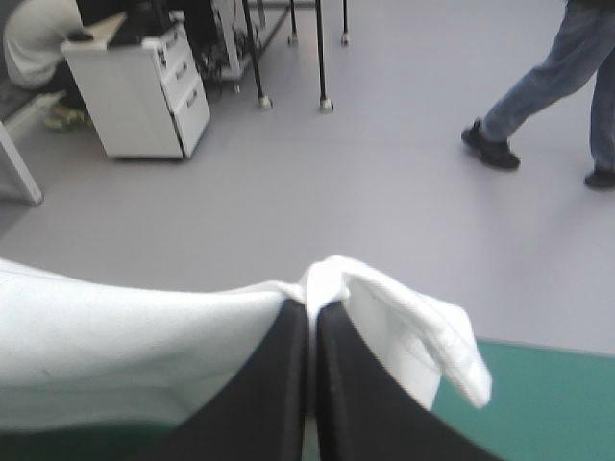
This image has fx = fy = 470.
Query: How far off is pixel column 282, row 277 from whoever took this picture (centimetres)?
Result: Around 170.6 centimetres.
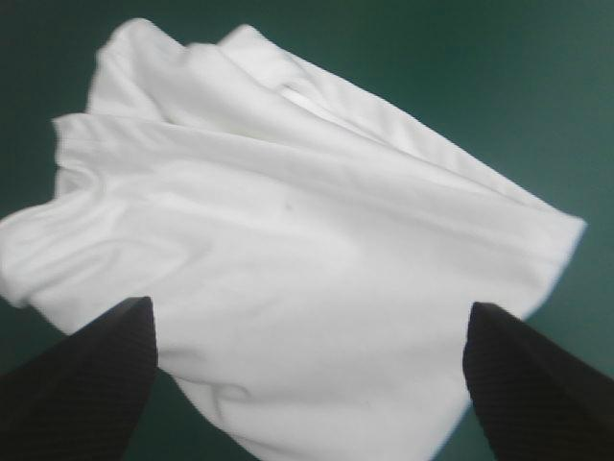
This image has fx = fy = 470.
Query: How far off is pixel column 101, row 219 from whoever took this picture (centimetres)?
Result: Around 29.2 centimetres.
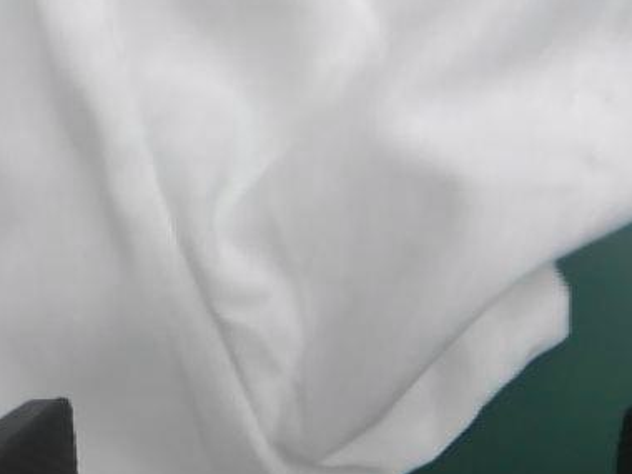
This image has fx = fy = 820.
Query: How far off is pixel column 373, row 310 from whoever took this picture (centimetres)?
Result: Around 18.9 centimetres.
